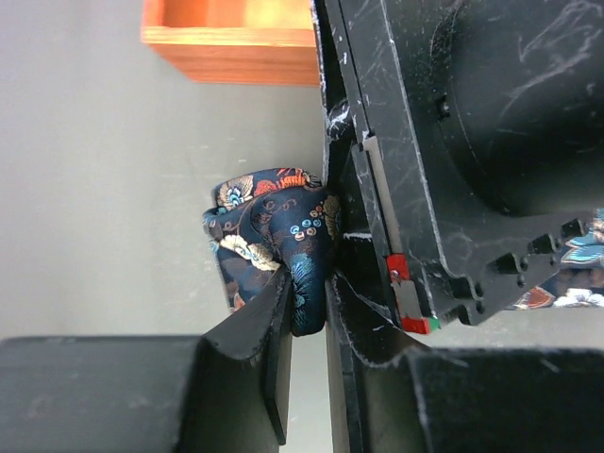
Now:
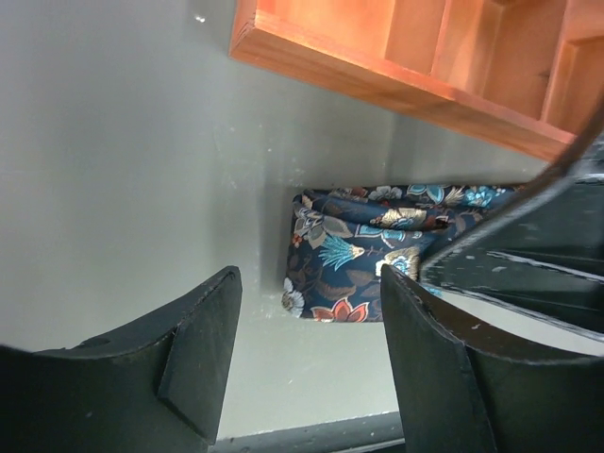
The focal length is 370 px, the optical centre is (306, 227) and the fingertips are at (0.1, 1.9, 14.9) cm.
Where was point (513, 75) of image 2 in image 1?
out of view
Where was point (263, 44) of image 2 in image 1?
[180, 57]
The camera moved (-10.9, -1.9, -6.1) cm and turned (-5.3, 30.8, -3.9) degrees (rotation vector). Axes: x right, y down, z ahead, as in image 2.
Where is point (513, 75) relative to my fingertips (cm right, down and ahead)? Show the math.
Same point in image 1: out of view, so can't triangulate
Depth by eye ≈ 23.0 cm
Right of the camera ≈ 13.1 cm
Down from the camera ≈ -9.5 cm
Offset = (right, down, depth) - fingertips = (13.1, -9.5, 23.0) - (0.1, 1.9, 14.9) = (13.0, -11.4, 8.1) cm
Would closing now pinch that exact spot? no
